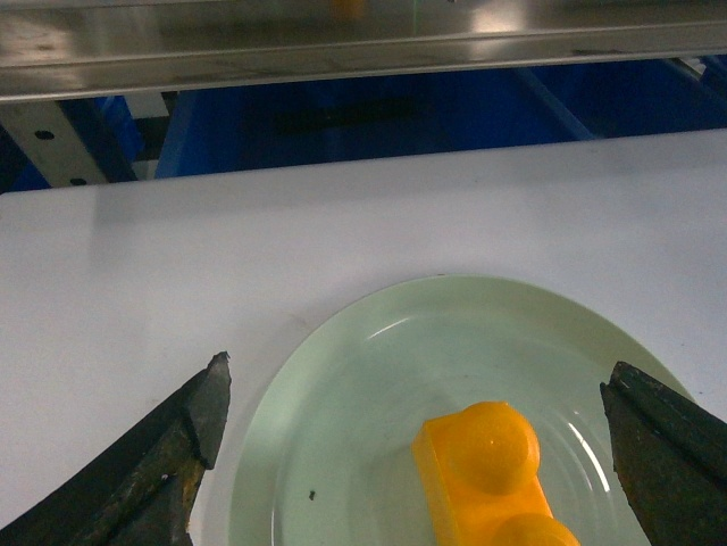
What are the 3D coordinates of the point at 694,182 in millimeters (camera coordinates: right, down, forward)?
(199, -61, 287)

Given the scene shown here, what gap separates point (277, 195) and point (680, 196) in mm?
242

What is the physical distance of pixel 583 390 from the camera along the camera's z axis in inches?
7.86

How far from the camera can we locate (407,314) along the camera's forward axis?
0.698ft

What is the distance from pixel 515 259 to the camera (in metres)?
0.246

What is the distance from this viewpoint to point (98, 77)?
19.5cm

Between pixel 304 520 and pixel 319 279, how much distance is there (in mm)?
110

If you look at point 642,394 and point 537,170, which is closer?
point 642,394

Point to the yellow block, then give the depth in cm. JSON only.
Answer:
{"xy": [490, 471], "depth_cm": 13.0}

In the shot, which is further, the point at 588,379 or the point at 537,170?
the point at 537,170

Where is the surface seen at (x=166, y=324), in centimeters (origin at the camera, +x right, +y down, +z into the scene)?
(-9.8, 2.1, 21.6)

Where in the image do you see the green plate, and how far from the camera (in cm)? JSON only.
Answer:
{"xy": [341, 398], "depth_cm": 19.2}

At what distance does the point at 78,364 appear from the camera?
8.06 inches

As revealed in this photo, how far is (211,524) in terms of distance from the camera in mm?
170

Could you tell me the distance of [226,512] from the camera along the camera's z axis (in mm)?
173

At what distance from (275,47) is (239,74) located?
20 mm

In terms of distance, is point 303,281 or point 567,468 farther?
point 303,281

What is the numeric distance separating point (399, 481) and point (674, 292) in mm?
174

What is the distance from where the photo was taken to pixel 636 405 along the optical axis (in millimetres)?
92
